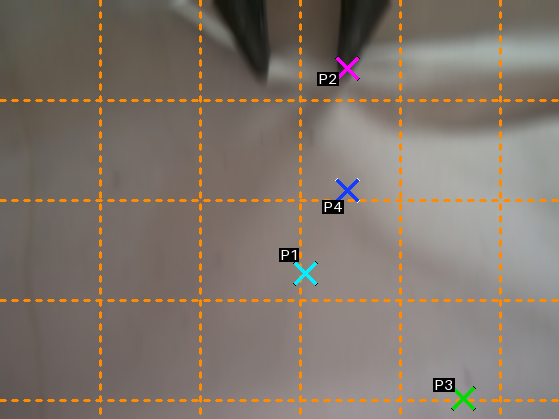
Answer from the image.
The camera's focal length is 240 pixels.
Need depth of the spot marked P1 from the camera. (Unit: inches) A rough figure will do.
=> 3
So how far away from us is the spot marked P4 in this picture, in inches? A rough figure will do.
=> 3
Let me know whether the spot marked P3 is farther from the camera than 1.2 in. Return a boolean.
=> true
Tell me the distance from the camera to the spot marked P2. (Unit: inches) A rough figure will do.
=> 3
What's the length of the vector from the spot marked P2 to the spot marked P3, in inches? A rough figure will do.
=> 4
